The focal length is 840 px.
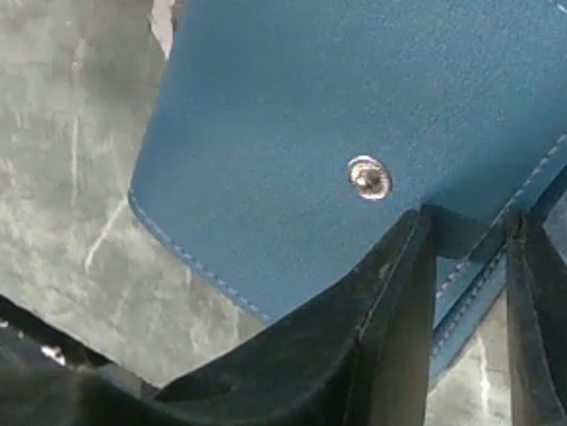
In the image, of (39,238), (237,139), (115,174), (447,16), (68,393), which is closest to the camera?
(68,393)

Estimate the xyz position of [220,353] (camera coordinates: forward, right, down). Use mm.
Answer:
(238, -15, 36)

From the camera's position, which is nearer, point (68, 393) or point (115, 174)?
point (68, 393)

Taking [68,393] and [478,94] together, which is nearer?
[68,393]

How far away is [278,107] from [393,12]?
0.03 meters

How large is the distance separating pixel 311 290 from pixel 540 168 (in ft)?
0.20

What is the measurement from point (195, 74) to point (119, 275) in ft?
0.33

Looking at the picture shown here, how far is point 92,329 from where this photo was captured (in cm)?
27.6

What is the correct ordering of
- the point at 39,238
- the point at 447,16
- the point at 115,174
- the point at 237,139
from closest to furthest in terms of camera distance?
1. the point at 447,16
2. the point at 237,139
3. the point at 115,174
4. the point at 39,238

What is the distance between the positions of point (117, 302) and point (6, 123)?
0.191 ft

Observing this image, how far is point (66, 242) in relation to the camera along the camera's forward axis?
0.27 meters

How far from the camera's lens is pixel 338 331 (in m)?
0.09

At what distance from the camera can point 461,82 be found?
0.13 metres

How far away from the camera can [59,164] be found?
250 mm

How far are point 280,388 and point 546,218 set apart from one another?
0.08m

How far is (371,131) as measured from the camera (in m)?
0.14

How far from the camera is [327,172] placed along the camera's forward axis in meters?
0.16

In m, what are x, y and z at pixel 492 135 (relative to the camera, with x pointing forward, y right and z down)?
(0.131, 0.033, -0.012)

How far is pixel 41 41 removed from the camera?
231mm

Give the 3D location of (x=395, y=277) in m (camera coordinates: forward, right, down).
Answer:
(0.108, 0.014, 0.008)

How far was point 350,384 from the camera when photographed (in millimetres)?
78

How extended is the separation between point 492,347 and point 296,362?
9.8cm

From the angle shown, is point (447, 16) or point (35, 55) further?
point (35, 55)
